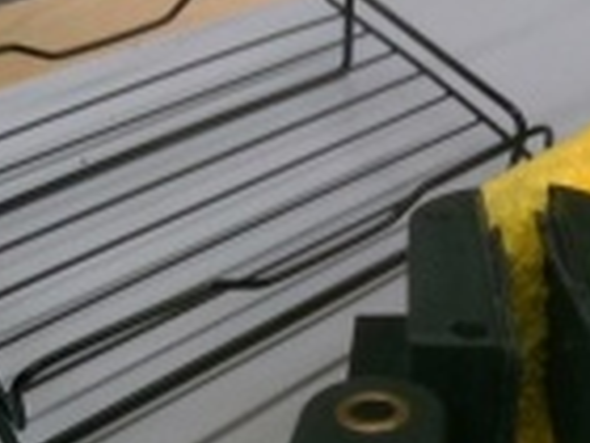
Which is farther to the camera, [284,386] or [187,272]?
[187,272]

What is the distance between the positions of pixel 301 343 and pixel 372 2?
0.172 meters

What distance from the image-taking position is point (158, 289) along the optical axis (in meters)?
0.331

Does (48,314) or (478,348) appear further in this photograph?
(48,314)

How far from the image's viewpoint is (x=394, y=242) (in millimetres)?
345

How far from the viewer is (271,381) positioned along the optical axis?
302 mm

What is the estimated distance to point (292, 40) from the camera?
43.9cm

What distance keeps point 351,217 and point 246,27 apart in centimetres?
13.7

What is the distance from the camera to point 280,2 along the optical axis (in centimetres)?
46.3

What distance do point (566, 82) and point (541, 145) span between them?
0.167 ft

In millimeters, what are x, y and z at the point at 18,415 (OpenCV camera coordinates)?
(-83, 59, 293)

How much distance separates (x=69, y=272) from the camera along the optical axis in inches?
13.28

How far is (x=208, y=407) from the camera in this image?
296 millimetres

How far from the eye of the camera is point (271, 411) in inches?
11.57

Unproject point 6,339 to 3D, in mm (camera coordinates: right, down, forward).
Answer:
(-93, 39, 317)

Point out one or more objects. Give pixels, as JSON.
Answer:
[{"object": "wire rack", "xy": [204, 196]}]

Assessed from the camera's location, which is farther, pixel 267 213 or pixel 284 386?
pixel 267 213
